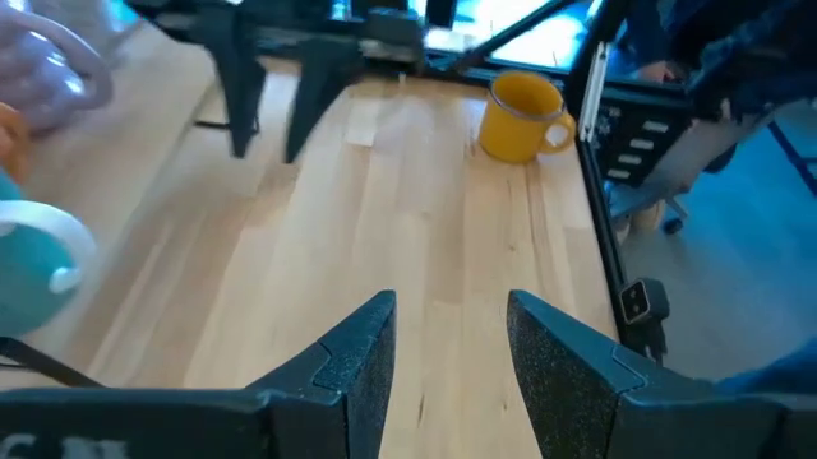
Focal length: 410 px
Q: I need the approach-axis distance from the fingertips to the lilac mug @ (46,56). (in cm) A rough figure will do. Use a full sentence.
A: In the pointing direction, the distance still to close between the jaws and the lilac mug @ (46,56) is 29 centimetres.
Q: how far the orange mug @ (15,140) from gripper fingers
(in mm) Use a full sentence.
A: The gap from the gripper tips to the orange mug @ (15,140) is around 408 millimetres.
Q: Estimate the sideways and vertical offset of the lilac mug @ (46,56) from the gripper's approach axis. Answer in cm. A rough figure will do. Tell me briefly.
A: Go 33 centimetres left and 8 centimetres up.
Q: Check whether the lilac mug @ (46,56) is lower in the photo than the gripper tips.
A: No.
